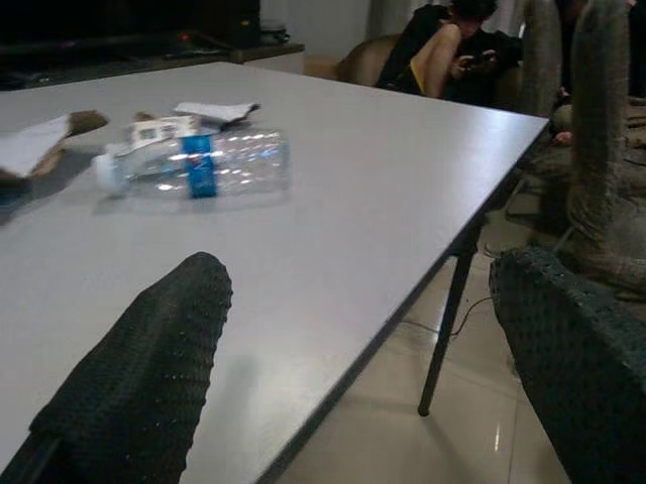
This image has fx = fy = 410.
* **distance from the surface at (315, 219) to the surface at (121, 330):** 0.255 metres.
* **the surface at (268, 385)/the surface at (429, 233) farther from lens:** The surface at (429, 233).
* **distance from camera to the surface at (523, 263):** 0.088 metres.
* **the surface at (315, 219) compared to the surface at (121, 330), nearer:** The surface at (121, 330).
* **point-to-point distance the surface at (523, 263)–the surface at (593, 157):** 0.878 metres.
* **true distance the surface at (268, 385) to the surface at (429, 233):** 0.174 metres.
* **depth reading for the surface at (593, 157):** 0.798 metres.
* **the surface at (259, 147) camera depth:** 0.342 metres.
